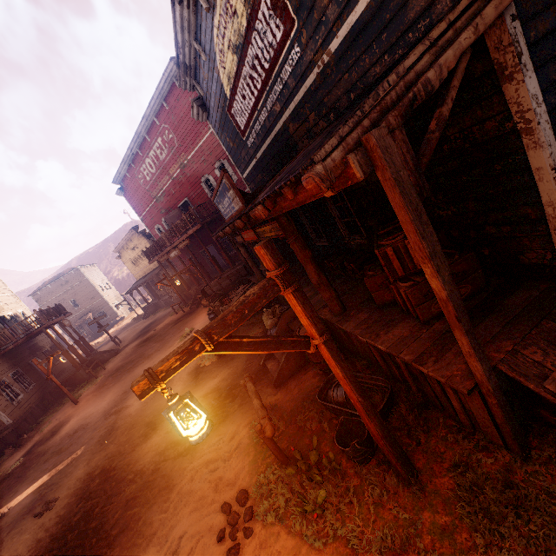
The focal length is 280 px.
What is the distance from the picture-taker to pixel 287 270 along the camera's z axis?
2.65 meters

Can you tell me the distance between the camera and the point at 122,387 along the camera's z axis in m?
13.7

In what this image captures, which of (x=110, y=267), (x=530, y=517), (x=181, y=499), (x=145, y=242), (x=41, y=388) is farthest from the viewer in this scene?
(x=110, y=267)

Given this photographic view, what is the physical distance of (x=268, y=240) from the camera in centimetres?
256

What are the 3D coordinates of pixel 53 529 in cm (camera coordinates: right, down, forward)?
(-534, 598, 661)

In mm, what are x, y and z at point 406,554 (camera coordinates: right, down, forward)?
(1313, 2834, 2848)

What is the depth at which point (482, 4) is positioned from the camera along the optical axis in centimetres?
240

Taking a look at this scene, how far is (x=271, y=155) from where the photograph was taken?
8086 mm

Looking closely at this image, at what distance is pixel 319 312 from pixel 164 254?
18.7m

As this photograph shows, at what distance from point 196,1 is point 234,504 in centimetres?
1048

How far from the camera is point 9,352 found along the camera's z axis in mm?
19016

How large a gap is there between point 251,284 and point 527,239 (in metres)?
11.0

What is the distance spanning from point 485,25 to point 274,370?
6604mm

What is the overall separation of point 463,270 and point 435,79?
104 inches

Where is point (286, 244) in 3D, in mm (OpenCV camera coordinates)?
(340, -1380, 11469)

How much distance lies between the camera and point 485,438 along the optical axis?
3234 millimetres

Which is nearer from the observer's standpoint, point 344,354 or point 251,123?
point 344,354

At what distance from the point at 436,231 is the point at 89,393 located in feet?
63.2

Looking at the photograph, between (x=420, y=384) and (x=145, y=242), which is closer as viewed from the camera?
(x=420, y=384)

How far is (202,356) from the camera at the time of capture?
11062mm

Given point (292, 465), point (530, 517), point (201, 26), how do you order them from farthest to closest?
point (201, 26) → point (292, 465) → point (530, 517)

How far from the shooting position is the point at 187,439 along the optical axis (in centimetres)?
679

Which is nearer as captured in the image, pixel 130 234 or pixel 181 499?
pixel 181 499
